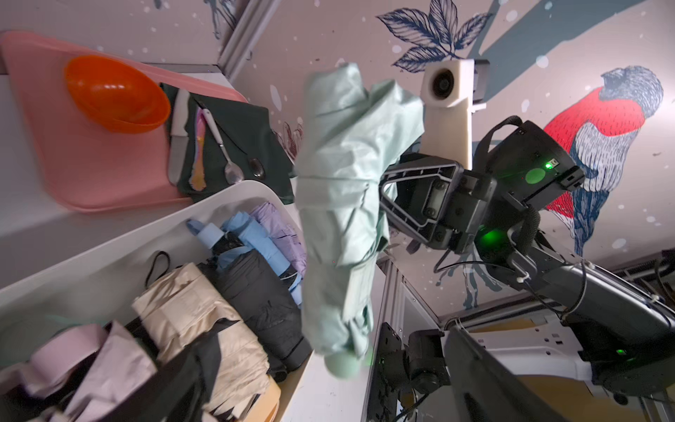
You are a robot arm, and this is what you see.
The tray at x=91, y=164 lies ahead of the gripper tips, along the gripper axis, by 242 millimetres.
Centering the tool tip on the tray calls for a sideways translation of 321 millimetres left.
